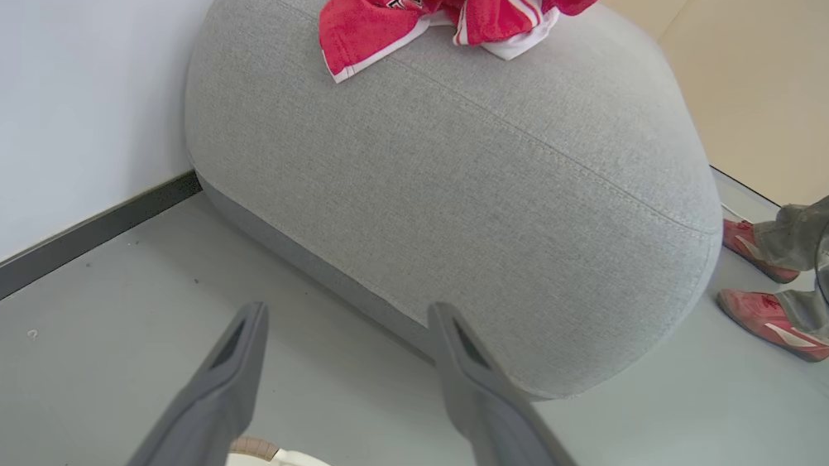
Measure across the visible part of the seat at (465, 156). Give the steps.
Real span ≈ 51.6 cm
Opposite edges: (196, 37), (714, 267)
Apparent span = √((714 - 196)² + (267 - 37)²) = 567 px
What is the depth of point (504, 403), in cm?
7.2
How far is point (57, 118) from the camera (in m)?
0.376
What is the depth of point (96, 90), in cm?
39.3
